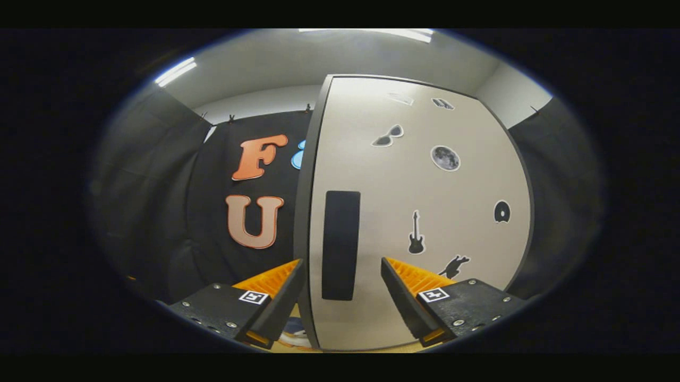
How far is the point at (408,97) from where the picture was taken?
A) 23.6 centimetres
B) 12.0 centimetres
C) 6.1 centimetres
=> A
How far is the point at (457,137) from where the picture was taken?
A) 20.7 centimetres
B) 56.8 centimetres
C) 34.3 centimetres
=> A
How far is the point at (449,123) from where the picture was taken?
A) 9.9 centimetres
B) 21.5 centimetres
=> B
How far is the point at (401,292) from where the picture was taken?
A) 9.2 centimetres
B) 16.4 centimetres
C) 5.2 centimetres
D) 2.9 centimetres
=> A
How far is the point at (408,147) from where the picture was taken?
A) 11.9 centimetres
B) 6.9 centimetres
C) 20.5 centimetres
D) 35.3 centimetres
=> C
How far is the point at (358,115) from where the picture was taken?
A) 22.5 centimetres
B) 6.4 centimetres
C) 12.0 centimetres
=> A
